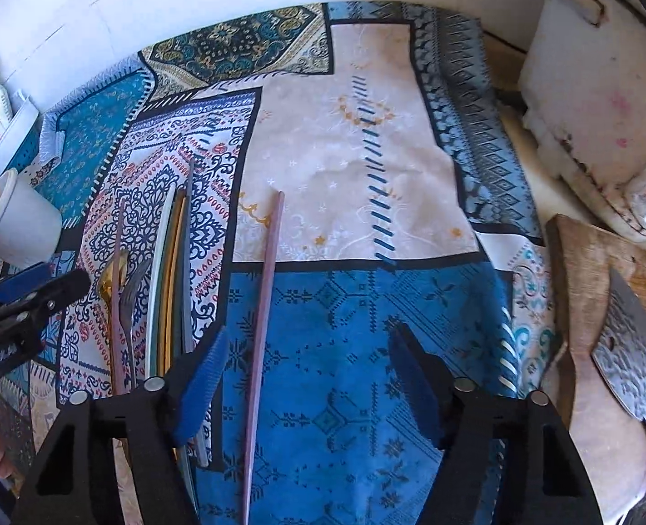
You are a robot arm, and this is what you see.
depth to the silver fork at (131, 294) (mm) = 176
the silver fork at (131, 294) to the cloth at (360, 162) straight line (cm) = 20
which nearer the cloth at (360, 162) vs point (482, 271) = point (482, 271)
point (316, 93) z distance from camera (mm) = 236
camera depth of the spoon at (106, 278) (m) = 0.18
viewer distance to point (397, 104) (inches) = 9
